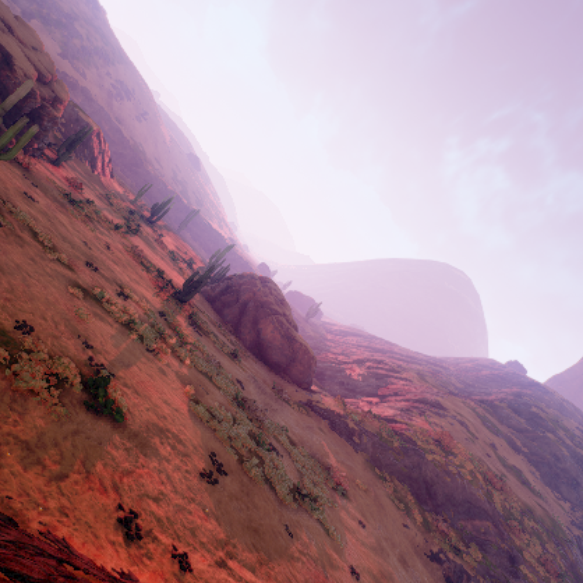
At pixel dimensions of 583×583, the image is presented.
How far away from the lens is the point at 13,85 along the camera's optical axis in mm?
20491

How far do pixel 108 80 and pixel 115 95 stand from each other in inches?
106

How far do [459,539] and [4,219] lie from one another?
1187 inches

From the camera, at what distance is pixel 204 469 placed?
1182 cm

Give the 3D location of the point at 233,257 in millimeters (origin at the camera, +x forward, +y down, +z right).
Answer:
(78607, -6197, -10690)

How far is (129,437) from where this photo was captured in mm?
9930

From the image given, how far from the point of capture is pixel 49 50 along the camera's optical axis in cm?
5808

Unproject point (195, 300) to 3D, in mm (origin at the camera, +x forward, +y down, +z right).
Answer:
(31506, 611, -7005)

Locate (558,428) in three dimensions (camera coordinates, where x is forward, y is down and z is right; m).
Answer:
(63.45, 17.74, 34.24)

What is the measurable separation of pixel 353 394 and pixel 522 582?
24.1 metres

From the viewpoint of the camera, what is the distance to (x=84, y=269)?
1628cm

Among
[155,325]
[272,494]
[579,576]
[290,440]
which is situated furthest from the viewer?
[579,576]

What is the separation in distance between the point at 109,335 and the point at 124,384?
232 centimetres

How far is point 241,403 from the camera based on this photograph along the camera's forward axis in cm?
1967

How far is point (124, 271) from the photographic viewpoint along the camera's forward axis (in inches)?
827

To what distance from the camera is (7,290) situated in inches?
405

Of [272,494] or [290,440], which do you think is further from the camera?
[290,440]

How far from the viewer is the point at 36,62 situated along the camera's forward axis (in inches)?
941

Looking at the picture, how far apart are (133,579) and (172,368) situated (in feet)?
32.5

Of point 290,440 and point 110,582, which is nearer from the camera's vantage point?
point 110,582

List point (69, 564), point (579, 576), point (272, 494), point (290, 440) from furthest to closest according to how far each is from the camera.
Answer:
point (579, 576)
point (290, 440)
point (272, 494)
point (69, 564)

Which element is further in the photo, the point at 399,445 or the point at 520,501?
the point at 520,501

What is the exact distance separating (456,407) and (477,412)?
4.92 m
